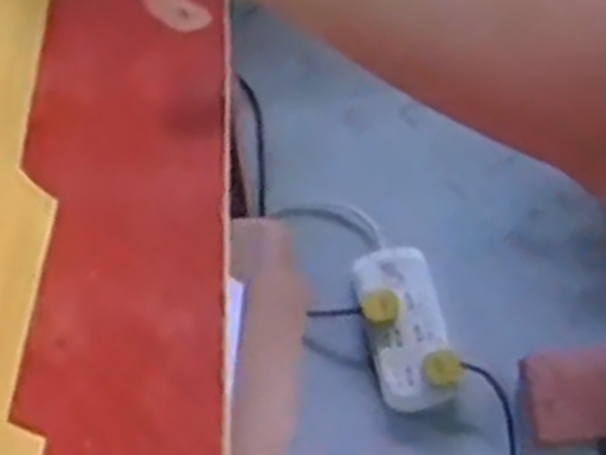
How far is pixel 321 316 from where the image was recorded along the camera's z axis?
1.407m

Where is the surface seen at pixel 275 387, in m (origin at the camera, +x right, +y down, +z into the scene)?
(-0.022, 0.125, 0.877)

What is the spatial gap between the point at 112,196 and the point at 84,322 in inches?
2.56

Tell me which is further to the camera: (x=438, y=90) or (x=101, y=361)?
(x=101, y=361)

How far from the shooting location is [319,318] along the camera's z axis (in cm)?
140.6

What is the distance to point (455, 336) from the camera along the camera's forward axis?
1.414 meters

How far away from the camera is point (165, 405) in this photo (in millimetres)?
527

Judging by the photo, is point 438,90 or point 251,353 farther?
point 251,353

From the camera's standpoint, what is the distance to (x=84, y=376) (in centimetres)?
53.3

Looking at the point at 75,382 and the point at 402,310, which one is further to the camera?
the point at 402,310

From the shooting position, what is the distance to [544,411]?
1.237m

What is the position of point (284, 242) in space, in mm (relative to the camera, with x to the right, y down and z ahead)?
(-15, 12, 940)

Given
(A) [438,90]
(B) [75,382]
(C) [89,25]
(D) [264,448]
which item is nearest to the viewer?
(A) [438,90]

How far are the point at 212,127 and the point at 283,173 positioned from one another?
2.962ft

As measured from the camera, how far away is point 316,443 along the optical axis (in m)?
1.374

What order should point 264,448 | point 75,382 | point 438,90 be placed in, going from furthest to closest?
point 264,448, point 75,382, point 438,90

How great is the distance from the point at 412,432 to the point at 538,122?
3.510 feet

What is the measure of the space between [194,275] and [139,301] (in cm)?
3.0

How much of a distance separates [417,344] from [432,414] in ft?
0.292

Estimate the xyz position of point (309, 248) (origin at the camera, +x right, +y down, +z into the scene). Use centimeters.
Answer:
(0.8, 2.6, 143.4)

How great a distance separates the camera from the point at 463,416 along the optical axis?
1.394m

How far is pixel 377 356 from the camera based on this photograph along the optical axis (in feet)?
4.617

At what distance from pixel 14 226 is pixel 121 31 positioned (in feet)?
0.417
